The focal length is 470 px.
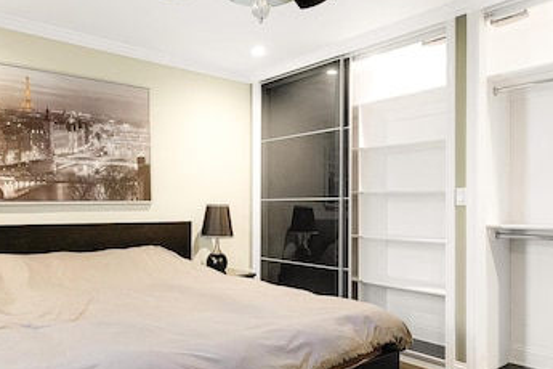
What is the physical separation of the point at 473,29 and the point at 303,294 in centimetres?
212

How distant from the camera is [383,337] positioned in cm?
239

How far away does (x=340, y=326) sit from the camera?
2.24 m

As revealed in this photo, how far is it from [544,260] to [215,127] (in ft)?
10.1

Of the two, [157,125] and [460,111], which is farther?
[157,125]

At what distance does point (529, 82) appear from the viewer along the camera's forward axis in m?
3.36

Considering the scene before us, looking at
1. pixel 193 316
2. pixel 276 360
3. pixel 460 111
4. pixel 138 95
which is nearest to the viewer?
pixel 276 360

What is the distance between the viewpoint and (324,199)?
428cm

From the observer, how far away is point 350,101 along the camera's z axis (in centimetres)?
413

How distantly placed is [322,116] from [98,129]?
1953 mm

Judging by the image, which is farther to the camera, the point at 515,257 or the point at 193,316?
the point at 515,257

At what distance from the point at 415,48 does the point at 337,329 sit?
2.70m

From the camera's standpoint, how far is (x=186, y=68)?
4578 millimetres

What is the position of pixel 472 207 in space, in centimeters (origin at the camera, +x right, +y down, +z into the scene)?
(132, 16, 326)

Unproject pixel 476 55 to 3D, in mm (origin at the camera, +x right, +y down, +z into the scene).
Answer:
(1344, -862, 3291)

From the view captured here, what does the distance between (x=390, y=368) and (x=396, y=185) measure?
6.39 ft

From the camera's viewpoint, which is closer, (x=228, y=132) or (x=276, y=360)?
(x=276, y=360)

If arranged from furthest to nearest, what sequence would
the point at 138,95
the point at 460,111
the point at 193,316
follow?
the point at 138,95
the point at 460,111
the point at 193,316

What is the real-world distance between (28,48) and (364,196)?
300 centimetres

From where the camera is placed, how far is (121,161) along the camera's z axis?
159 inches

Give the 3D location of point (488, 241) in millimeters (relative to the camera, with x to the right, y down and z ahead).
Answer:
(1434, 394, 3259)

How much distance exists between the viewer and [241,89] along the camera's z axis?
5.06m

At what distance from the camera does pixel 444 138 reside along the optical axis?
364cm
